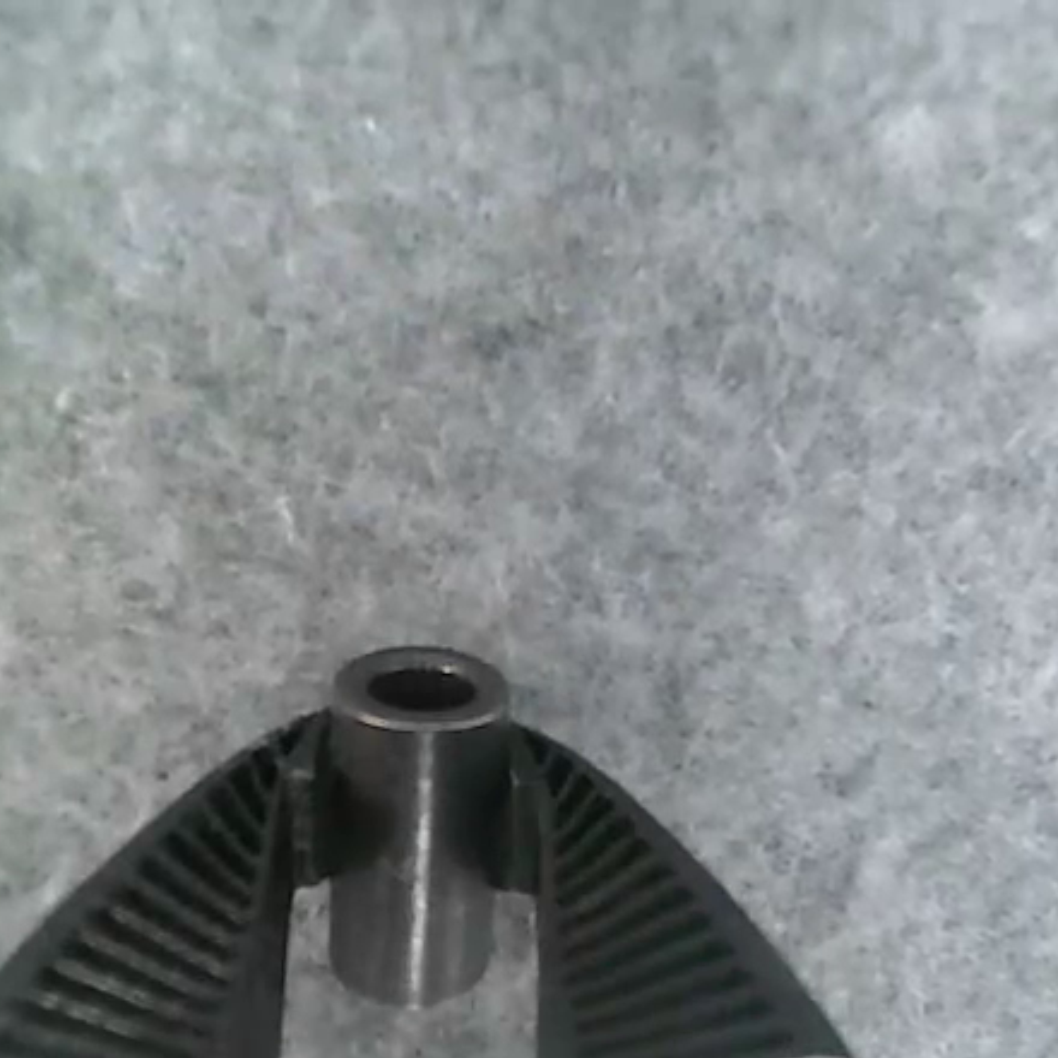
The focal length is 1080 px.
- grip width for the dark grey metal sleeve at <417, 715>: 1.6 centimeters
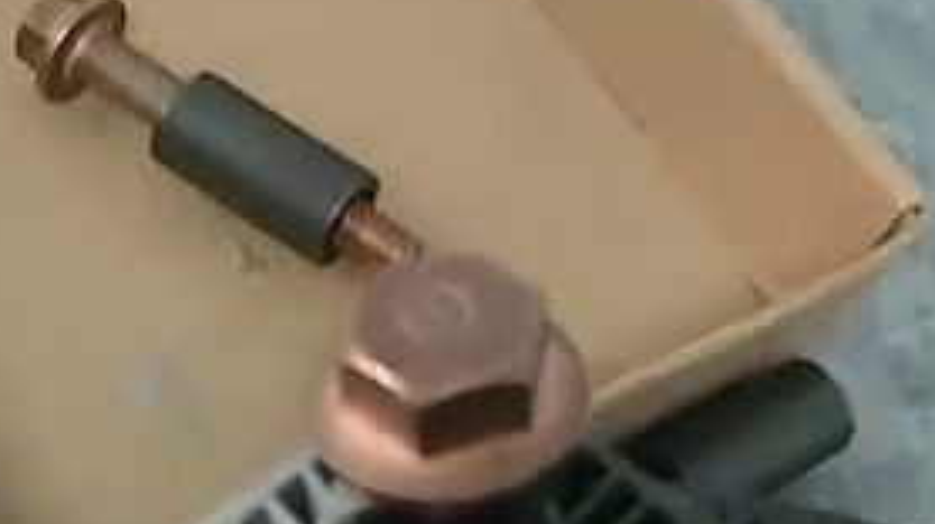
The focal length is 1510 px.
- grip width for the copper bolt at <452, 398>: 2.0 centimeters
